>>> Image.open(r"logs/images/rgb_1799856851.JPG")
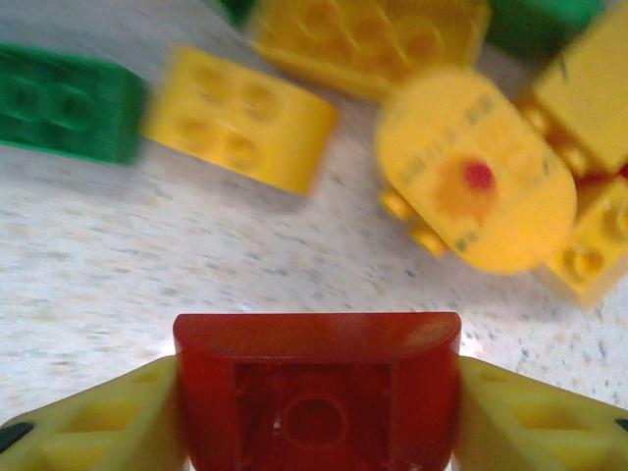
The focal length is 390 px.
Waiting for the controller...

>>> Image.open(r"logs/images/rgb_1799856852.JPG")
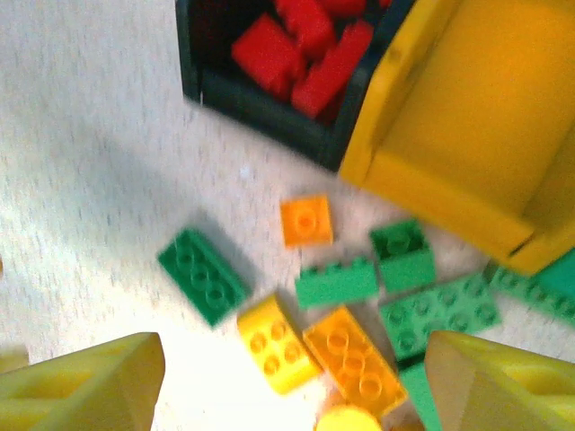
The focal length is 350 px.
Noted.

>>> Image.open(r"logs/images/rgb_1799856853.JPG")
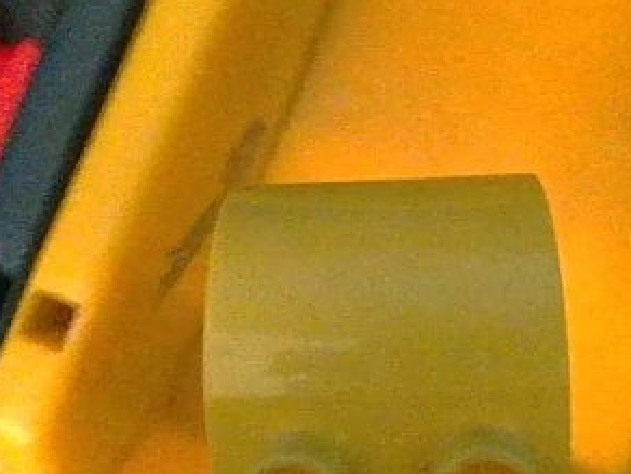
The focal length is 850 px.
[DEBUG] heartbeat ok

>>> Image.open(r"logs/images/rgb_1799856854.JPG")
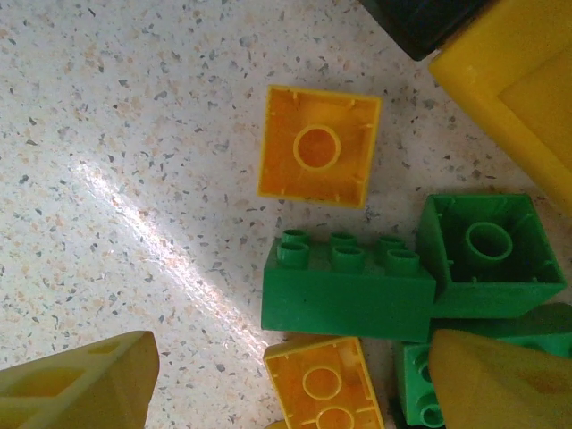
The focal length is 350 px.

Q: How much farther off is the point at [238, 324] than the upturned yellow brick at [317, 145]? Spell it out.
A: Three centimetres
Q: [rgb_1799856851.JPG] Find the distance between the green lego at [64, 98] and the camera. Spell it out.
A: Twelve centimetres
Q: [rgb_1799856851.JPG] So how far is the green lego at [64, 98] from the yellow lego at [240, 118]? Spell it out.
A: Six centimetres
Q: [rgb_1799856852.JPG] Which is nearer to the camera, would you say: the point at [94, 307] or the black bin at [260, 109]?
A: The black bin at [260, 109]
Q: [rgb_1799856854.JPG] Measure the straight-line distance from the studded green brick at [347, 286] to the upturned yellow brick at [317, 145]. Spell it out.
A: Four centimetres
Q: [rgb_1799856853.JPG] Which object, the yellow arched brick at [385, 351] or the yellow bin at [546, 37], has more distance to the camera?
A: The yellow bin
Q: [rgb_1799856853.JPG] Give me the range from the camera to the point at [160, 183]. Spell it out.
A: Twelve centimetres
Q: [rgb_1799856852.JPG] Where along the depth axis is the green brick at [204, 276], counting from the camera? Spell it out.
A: Twenty-four centimetres
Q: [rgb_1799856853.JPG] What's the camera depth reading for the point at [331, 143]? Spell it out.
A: Nineteen centimetres
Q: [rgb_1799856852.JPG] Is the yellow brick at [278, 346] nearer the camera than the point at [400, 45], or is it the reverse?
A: The point at [400, 45]
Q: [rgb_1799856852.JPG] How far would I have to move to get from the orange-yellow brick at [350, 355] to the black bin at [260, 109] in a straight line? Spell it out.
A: Sixteen centimetres
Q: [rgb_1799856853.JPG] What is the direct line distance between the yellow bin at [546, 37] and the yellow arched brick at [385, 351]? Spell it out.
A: Thirteen centimetres
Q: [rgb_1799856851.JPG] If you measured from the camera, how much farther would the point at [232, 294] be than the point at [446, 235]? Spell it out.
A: Four centimetres
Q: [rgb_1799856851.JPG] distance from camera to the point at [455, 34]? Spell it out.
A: Eleven centimetres
